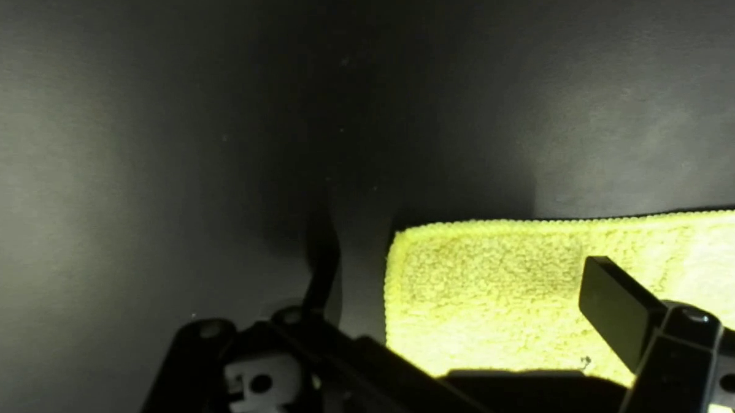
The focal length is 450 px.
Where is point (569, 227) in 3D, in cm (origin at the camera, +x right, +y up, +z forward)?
(7.3, -0.7, 16.2)

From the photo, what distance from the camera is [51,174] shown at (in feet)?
0.47

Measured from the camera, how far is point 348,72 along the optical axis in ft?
0.47

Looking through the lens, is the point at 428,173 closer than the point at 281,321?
No

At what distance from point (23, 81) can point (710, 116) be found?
0.736ft

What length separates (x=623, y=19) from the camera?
146mm

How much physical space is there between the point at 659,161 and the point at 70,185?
0.655 ft

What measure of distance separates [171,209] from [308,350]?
77 millimetres

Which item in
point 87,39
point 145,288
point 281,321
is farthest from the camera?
point 145,288

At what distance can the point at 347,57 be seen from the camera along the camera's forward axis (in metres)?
0.14

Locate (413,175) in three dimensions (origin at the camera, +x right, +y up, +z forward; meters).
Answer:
(0.016, 0.011, 0.153)

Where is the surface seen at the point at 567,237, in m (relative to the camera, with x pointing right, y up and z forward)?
(0.073, -0.011, 0.162)

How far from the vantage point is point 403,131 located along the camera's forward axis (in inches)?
5.87

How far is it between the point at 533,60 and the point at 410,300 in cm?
9.3

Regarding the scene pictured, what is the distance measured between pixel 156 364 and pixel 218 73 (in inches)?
4.14

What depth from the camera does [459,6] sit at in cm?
14.0

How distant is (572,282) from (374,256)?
7.6 cm

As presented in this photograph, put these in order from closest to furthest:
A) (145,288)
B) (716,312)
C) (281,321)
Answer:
(281,321), (145,288), (716,312)

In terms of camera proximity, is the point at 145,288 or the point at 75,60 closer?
the point at 75,60

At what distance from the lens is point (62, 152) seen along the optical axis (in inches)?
5.58

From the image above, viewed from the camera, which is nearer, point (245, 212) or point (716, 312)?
point (245, 212)

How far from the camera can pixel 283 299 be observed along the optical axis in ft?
0.53

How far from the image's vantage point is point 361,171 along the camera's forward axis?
151 mm
